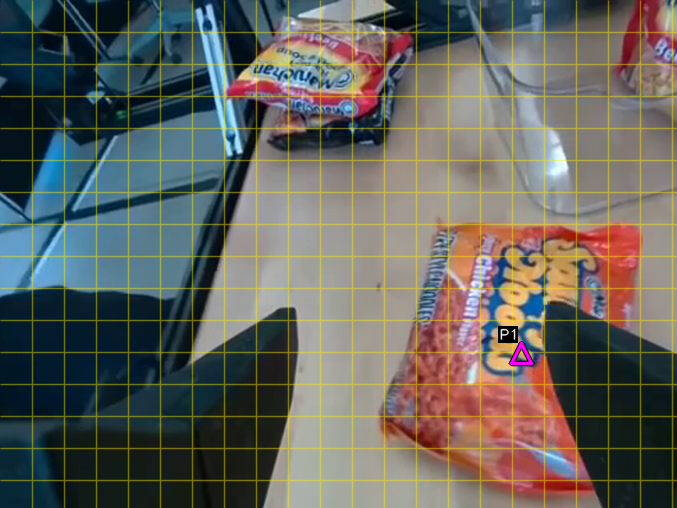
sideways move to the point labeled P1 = right by 6 cm
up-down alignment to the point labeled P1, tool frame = down by 7 cm
